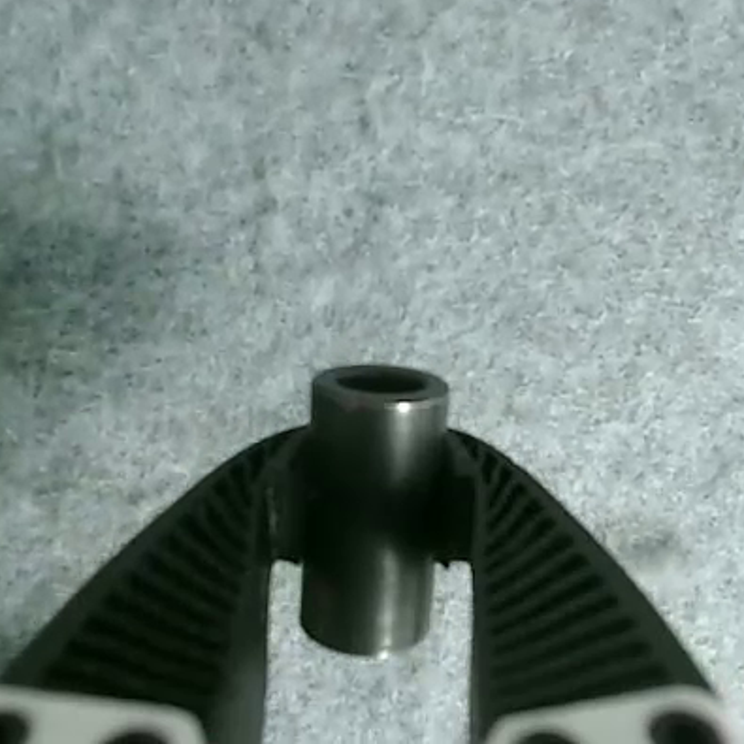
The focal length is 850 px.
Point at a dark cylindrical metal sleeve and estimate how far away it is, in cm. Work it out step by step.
Location: (372, 456)
Edge pixels: (365, 654), (377, 367)
Span in pixels = sqrt((377 - 365)^2 + (654 - 367)^2) = 287 px
Real span: about 4.1 cm
Depth = focal length * real span / span in pixels = 850 * 4.1 / 287 = 12.1 cm
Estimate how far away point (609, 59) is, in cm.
21.1
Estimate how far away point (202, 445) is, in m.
0.190
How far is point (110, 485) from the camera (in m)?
0.185
